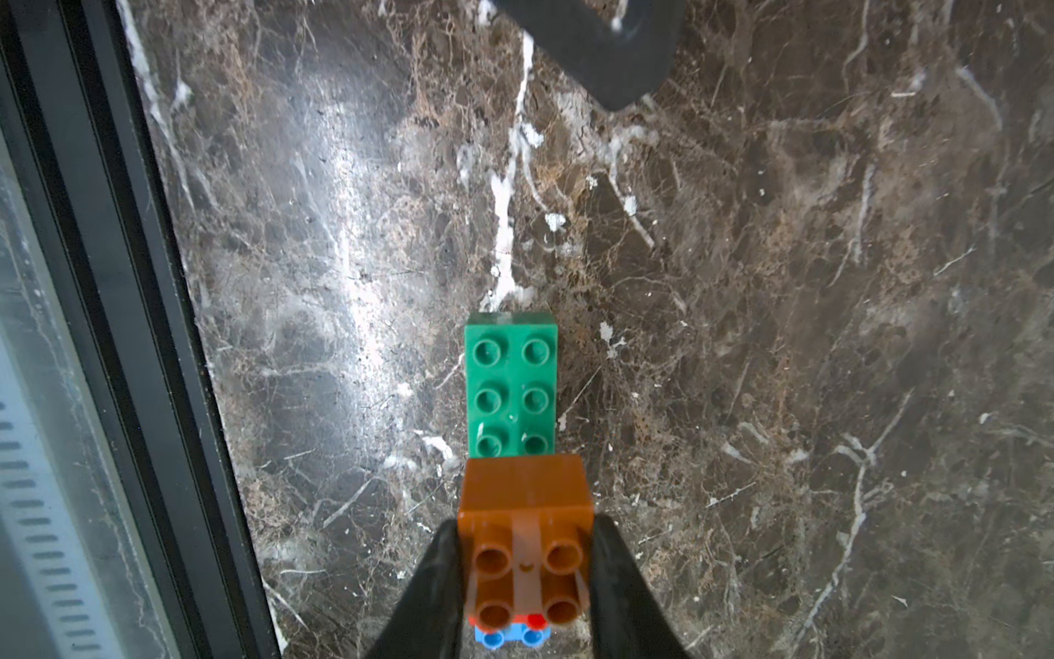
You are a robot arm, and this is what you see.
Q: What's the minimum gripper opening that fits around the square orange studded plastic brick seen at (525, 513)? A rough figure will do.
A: I'd estimate 3 cm.
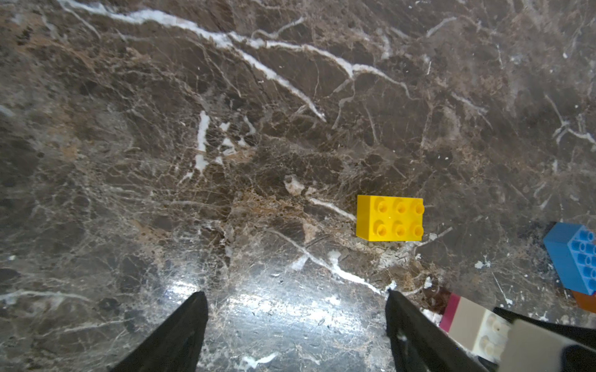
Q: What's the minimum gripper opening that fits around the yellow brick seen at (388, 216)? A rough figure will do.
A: I'd estimate 3 cm.
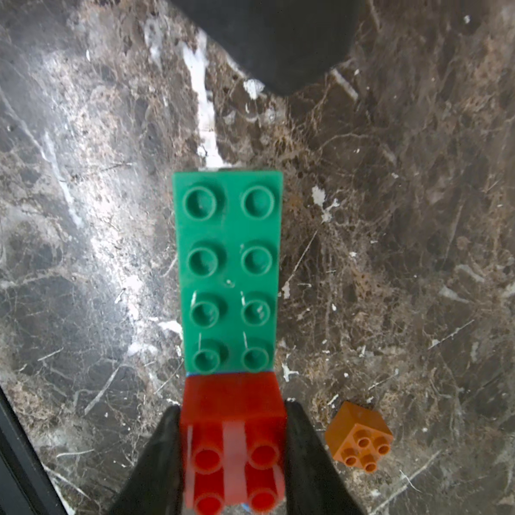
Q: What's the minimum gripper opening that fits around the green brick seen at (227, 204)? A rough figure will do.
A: I'd estimate 3 cm.
